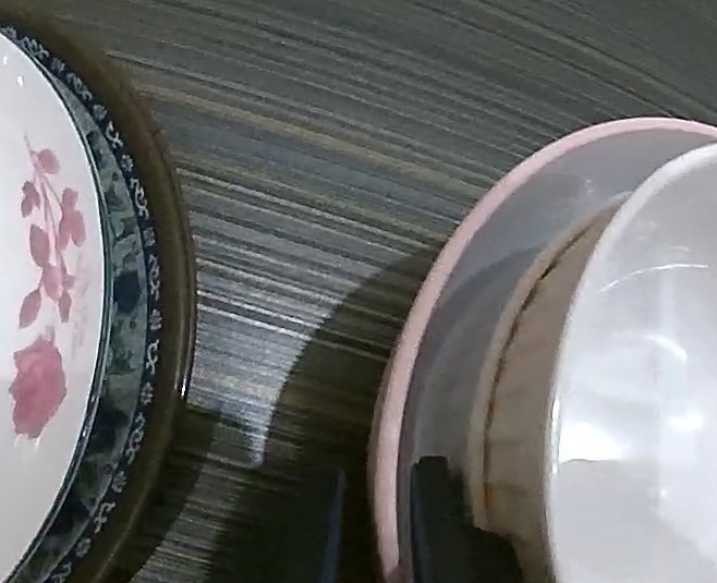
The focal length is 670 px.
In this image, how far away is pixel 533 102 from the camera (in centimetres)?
22.2

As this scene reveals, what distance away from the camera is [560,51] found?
0.231 m

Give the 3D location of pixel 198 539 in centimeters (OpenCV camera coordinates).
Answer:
(-4.3, 6.5, 16.7)

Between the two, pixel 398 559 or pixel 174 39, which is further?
pixel 174 39

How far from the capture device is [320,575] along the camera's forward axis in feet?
0.279

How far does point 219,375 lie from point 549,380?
0.357 ft

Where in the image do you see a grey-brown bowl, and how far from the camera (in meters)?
(514, 391), 0.099 meters

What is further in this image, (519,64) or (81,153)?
(519,64)

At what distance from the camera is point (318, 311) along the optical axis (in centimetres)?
18.9

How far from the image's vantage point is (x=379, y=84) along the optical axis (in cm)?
21.0

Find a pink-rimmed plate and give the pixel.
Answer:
[447,306]

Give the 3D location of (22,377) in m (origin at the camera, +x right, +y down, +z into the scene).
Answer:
(-0.080, 0.020, 0.146)

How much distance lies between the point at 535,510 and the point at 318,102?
150 millimetres

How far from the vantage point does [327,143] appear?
0.660ft

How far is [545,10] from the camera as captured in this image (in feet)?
0.769

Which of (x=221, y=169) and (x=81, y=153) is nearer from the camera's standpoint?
(x=81, y=153)

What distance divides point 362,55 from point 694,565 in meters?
0.180

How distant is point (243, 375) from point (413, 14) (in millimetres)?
135

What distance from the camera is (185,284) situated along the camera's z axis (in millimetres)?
155

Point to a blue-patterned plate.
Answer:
(126, 328)
